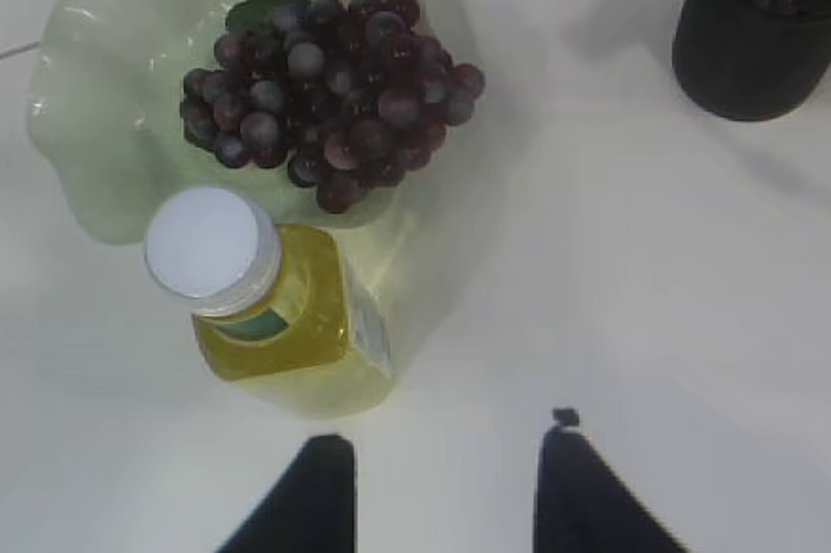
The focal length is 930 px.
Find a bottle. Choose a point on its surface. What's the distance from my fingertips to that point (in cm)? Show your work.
Where the fingertips would meet: at (449, 529), depth ≈ 12.0 cm
Bottle: at (288, 330), depth ≈ 34.5 cm
Forward = object depth - fingertip depth = 34.5 - 12.0 = 22.5 cm
Right of the fingertips ≈ -5.4 cm
Down from the fingertips ≈ -0.7 cm
Total distance = √(forward² + right² + down²) = √(22.5² + (-5.4)² + (-0.7)²) = 23.1 cm
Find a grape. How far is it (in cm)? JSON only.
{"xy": [402, 0], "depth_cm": 45.9}
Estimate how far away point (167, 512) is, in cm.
47.5
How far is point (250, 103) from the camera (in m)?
0.469
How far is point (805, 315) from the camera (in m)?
0.464
